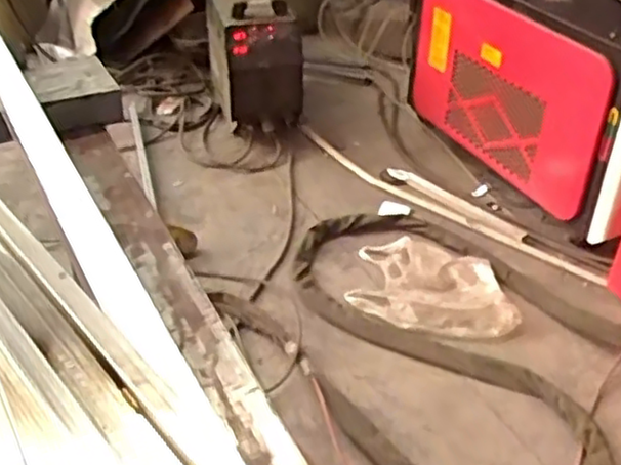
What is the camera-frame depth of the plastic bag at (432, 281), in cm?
176.8
